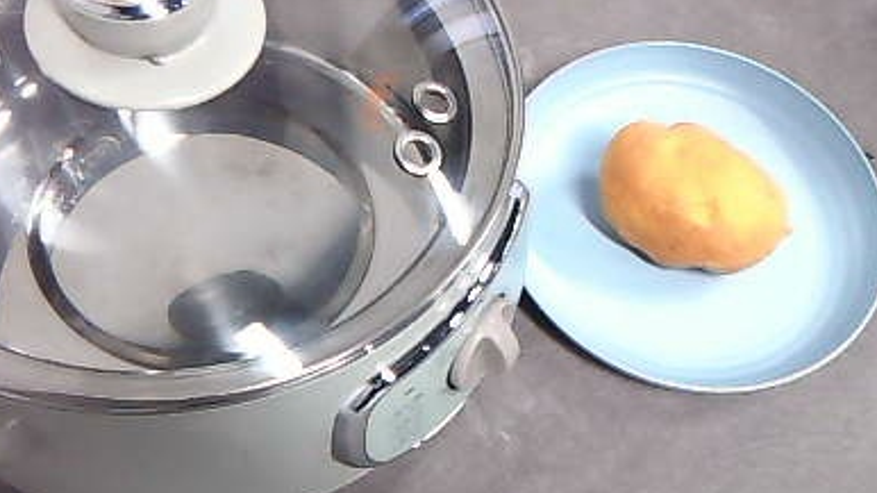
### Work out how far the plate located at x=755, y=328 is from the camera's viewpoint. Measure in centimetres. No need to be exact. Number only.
50

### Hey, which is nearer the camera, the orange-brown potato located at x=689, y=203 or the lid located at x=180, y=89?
lid

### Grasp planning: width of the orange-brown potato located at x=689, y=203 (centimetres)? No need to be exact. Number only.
6

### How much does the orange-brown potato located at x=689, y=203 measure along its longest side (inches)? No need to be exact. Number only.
4

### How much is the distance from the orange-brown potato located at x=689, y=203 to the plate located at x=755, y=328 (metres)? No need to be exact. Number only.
0.07

